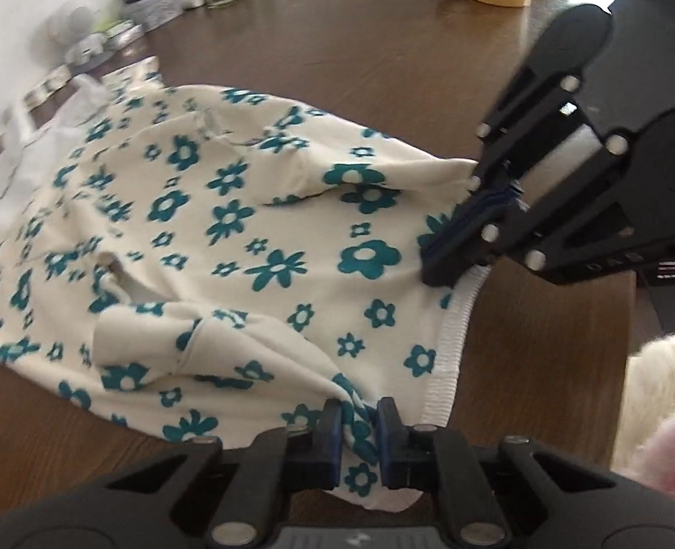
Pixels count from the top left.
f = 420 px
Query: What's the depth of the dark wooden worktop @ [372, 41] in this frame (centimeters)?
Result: 35.6 centimeters
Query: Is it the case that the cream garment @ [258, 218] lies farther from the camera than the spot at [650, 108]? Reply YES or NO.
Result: YES
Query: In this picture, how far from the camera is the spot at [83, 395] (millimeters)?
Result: 164 millimeters
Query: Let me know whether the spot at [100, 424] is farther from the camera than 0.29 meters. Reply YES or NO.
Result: NO
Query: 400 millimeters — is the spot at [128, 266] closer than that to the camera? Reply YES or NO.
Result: YES
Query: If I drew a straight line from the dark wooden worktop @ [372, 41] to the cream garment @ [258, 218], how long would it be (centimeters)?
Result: 25.0 centimeters
